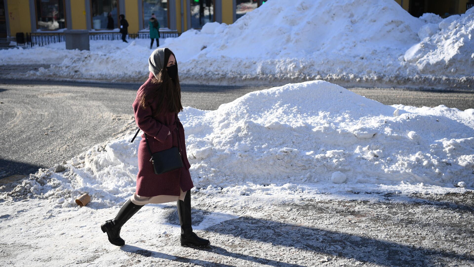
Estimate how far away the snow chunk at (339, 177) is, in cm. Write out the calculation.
Endpoints: (331, 177), (346, 177)
True size ≈ 18.6 cm
Size in the image = 346 − 331 = 15 px
Focal length ≈ 420 px
Distance from the camera = focal length × true size ÷ size in the image = 420 × 18.6 ÷ 15 = 520.8 cm
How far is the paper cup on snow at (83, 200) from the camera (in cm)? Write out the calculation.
Endpoints: (77, 204), (89, 196)
True size ≈ 16.5 cm
Size in the image = √((89 − 77)² + (204 − 196)²) = 14 px
Distance from the camera = focal length × true size ÷ size in the image = 420 × 16.5 ÷ 14 = 495.0 cm
